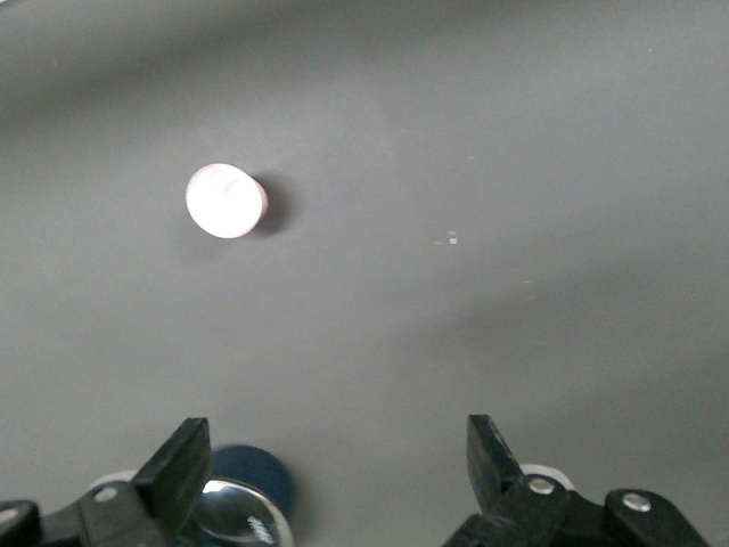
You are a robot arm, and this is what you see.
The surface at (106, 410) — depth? About 60.2 centimeters from the camera.
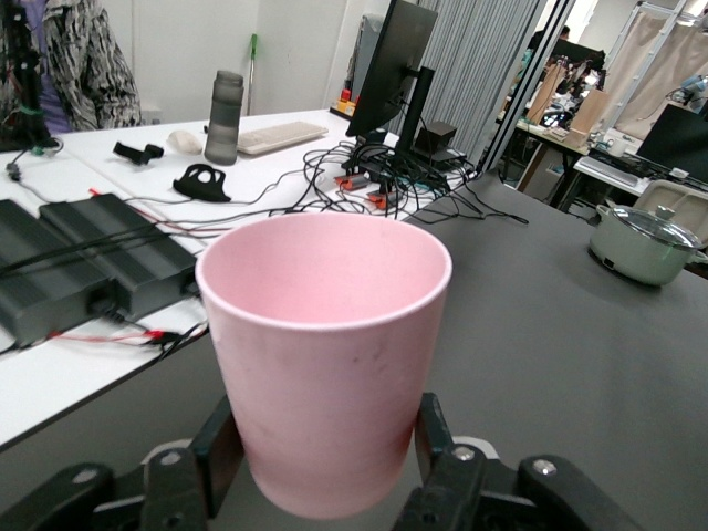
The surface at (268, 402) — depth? About 10.8 centimeters from the camera.
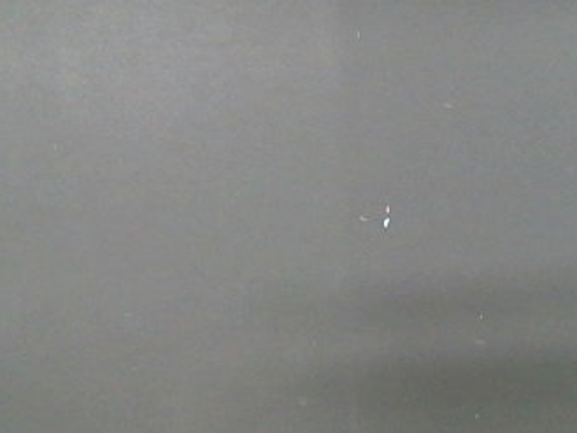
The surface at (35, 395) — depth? About 57.0 centimeters from the camera.
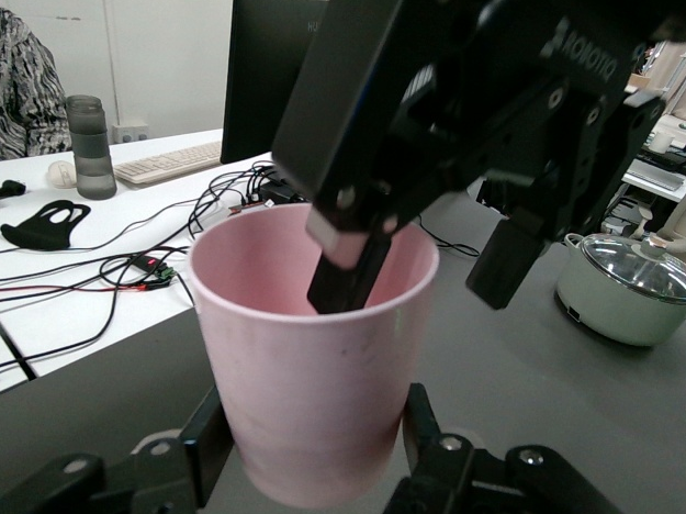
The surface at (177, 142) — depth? About 127.5 centimeters from the camera.
